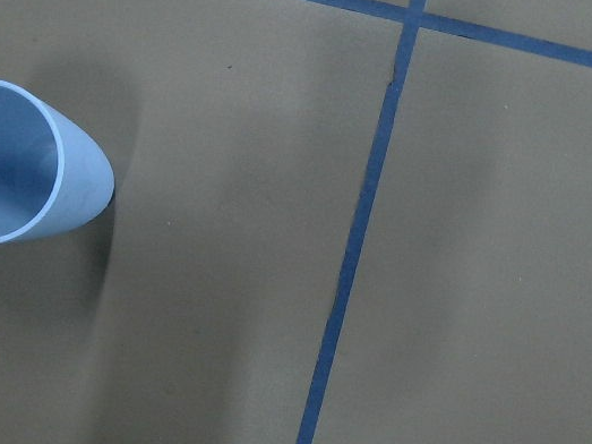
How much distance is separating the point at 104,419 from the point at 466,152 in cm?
29.3

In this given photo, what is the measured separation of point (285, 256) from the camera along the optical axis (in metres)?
0.340

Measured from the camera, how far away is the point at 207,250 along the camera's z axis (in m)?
0.340

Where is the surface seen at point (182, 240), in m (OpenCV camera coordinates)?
(-0.074, 0.012, 0.341)

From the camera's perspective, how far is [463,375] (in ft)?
1.109

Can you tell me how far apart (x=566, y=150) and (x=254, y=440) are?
0.274 metres

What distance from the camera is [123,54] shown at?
34.3 centimetres

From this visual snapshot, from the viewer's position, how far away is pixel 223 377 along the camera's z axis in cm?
33.9

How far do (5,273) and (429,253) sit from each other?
27.9cm

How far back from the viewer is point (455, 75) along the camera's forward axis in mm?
342

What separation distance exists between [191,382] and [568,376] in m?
0.242

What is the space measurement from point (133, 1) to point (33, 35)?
0.232 feet

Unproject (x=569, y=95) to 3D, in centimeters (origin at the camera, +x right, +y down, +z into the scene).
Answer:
(17.6, -8.1, 34.2)

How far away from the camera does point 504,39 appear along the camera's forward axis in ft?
1.124

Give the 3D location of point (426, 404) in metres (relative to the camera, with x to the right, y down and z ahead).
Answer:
(0.083, 0.117, 0.338)

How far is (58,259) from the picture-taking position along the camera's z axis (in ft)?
1.118

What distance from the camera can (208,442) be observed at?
338 millimetres

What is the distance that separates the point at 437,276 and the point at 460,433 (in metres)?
0.101
